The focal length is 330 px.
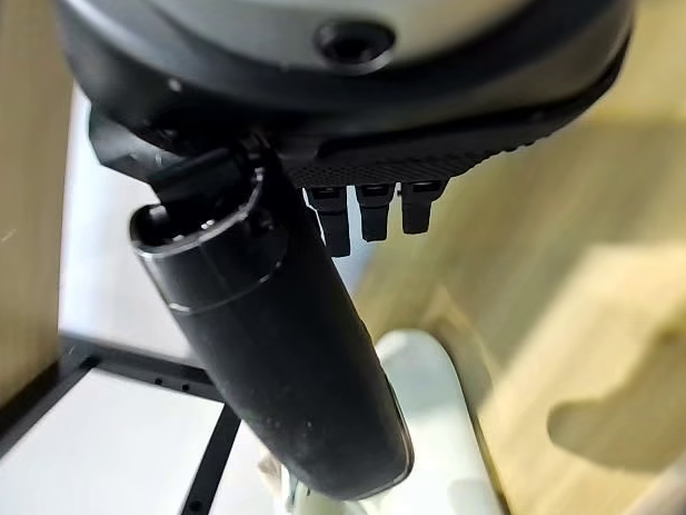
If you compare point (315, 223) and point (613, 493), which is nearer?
point (315, 223)

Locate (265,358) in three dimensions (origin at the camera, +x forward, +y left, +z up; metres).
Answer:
(0.062, 0.015, -0.019)

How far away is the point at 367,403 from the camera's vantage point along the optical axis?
75mm

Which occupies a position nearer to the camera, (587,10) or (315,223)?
(587,10)

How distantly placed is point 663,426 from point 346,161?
0.451 ft

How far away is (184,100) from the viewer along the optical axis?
0.048m

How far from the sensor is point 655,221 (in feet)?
0.437

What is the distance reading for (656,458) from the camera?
109 millimetres

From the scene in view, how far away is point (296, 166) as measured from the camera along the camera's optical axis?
0.066 metres

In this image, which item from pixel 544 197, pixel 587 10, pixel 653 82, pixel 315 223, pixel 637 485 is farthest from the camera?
pixel 544 197

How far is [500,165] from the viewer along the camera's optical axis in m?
0.248

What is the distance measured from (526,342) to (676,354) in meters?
0.075

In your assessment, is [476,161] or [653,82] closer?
[476,161]

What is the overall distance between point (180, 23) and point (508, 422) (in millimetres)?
214

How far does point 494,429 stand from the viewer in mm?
191

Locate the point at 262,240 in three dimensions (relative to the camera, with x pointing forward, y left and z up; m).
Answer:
(0.055, 0.013, 0.003)

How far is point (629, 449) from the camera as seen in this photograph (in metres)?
0.118

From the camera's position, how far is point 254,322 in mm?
58

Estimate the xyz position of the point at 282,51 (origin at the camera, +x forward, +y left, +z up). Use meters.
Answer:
(0.043, 0.008, 0.026)

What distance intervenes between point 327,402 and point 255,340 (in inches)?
0.89

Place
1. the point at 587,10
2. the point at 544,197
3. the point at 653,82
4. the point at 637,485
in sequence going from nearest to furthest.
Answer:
the point at 587,10, the point at 637,485, the point at 653,82, the point at 544,197

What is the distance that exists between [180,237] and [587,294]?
0.563ft

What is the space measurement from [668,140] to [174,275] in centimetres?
18.6
